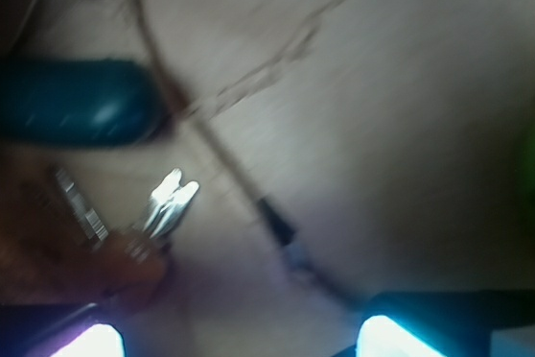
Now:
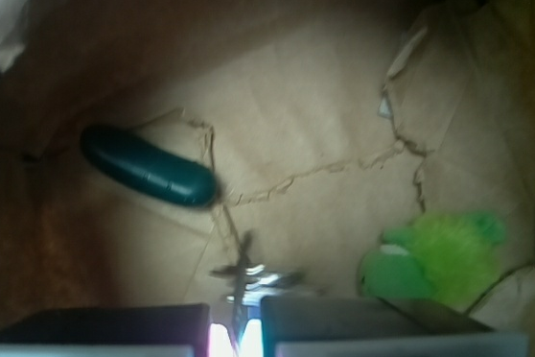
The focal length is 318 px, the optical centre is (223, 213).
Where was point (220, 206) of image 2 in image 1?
[190, 124]
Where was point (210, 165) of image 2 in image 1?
[146, 55]
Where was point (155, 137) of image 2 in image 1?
[55, 47]
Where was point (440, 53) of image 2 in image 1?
out of view
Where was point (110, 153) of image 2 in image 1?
out of view
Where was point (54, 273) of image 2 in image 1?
[16, 290]
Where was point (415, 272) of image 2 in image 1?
out of view
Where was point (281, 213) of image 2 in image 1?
[310, 100]
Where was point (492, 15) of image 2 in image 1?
out of view
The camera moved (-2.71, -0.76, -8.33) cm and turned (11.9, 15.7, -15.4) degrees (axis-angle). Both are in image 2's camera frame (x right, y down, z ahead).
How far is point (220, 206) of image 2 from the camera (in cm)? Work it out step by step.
Match in image 1: (190, 124)
Lens distortion: small
With the camera's turn undone = (190, 124) rotated by (-11.9, -15.7, 15.4) degrees = (118, 171)
Disparity in x = 118 − 220 = -102 px
Pixels from centre = 118 − 223 = -105 px
Depth = (focal length × move right − pixels from centre × move ahead) ÷ disparity = (318 × (-2.71) − (-105) × (-8.33)) ÷ (-102) = (-861.78 − 874.65) ÷ (-102) = -1736.43 ÷ (-102) = 17.0 cm
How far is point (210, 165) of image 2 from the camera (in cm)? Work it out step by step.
Match in image 1: (146, 55)
Lens distortion: small
With the camera's turn undone = (146, 55) rotated by (-11.9, -15.7, 15.4) degrees = (95, 94)
Disparity in x = 95 − 210 = -115 px
Pixels from centre = 95 − 223 = -128 px
Depth = (focal length × move right − pixels from centre × move ahead) ÷ disparity = (318 × (-2.71) − (-128) × (-8.33)) ÷ (-115) = (-861.78 − 1066.24) ÷ (-115) = -1928.02 ÷ (-115) = 16.8 cm
